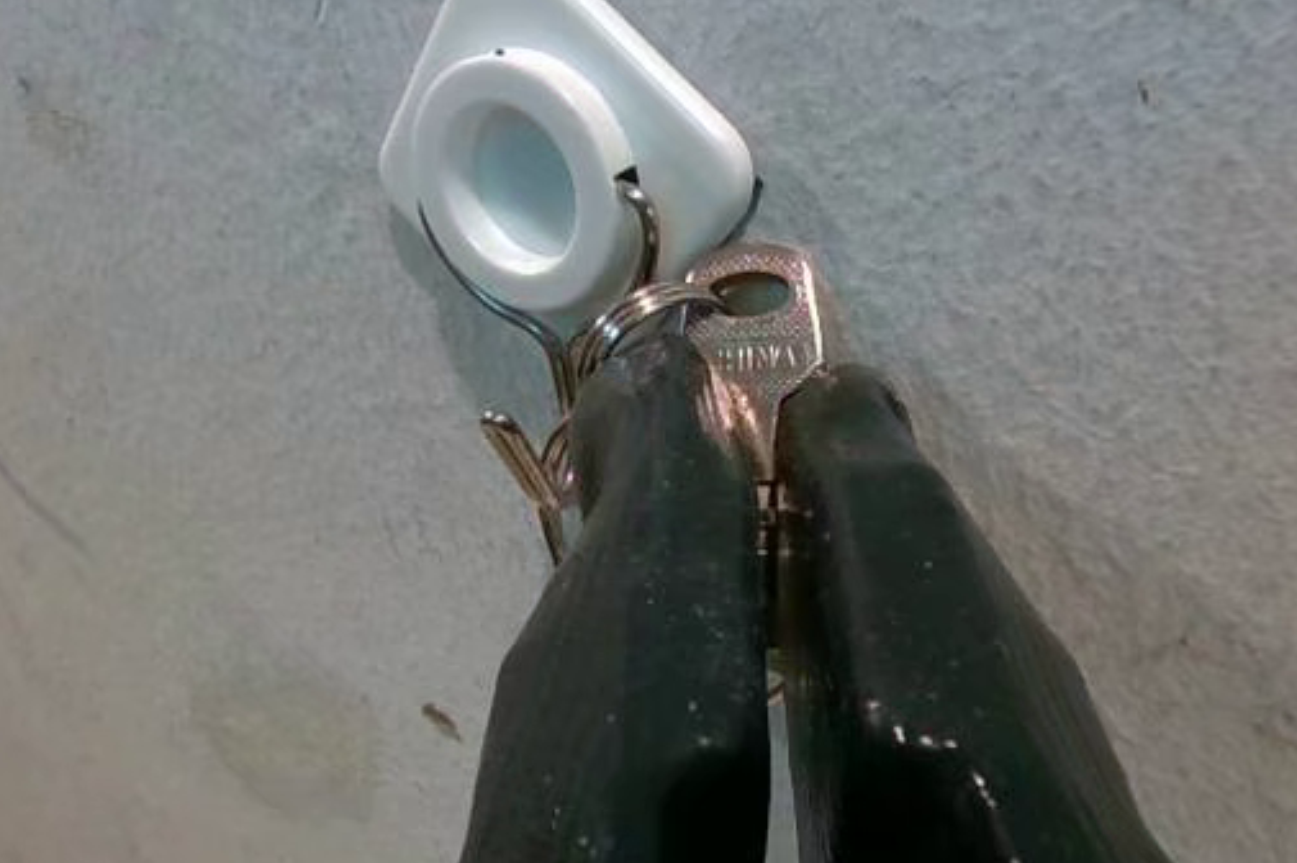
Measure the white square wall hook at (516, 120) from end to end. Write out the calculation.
Actual size ~ 4.2 cm
Endpoints: (431, 35), (673, 276)
Size in the image = sqrt((673 - 431)**2 + (276 - 35)**2) = 342 px
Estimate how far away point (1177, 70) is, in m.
0.090
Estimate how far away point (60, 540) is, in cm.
25.6
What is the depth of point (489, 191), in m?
0.128
